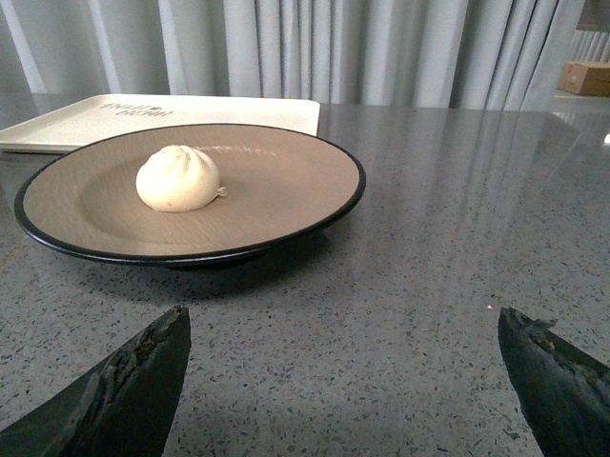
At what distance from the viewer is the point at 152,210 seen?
0.850ft

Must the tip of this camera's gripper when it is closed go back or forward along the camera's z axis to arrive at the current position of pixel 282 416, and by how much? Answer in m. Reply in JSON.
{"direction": "forward", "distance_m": 0.056}

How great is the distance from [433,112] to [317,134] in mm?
248

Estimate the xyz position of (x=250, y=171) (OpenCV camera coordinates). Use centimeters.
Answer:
(-4.7, -5.2, 32.0)

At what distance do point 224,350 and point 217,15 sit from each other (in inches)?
25.32

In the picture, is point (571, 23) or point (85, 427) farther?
point (571, 23)

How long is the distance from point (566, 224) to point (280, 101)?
1.574ft

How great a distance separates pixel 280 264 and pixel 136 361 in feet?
0.575

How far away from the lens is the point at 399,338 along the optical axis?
0.639ft

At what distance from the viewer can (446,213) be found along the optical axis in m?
0.320

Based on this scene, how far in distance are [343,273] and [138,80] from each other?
0.640m

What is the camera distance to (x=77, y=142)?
46.4 cm

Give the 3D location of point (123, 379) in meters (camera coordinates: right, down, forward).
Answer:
(-0.034, 0.027, 0.070)

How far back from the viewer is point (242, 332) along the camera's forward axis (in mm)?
196

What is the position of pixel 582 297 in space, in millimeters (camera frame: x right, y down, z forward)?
(168, 39, 228)

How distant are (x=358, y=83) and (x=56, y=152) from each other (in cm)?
50.4

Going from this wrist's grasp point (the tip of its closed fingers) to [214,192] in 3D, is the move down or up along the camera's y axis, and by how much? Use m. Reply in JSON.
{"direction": "up", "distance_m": 0.051}

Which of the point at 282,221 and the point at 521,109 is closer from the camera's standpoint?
the point at 282,221

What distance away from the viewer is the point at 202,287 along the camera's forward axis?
22.7 cm

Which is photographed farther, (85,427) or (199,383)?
(199,383)

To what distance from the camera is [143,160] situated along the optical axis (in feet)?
1.014

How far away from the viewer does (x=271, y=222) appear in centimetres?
24.6

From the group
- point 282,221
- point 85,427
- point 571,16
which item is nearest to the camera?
point 85,427

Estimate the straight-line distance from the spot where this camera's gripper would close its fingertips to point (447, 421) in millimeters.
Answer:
94

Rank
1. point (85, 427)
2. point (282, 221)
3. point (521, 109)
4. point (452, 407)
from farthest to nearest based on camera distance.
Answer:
point (521, 109)
point (282, 221)
point (452, 407)
point (85, 427)

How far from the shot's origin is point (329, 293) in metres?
0.224

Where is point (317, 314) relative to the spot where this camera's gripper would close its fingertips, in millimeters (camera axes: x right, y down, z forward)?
(-1, 22, 108)
